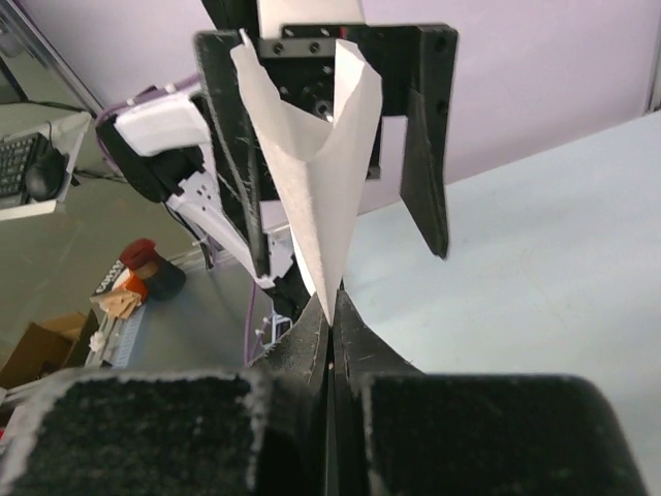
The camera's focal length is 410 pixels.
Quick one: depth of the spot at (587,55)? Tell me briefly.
76 centimetres, roughly.
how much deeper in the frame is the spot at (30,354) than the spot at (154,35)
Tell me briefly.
Around 54 centimetres deeper.
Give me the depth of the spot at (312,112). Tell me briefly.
Roughly 25 centimetres.
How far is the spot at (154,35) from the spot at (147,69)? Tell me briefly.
Around 6 centimetres, point to point.
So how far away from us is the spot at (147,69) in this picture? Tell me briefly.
Approximately 71 centimetres.
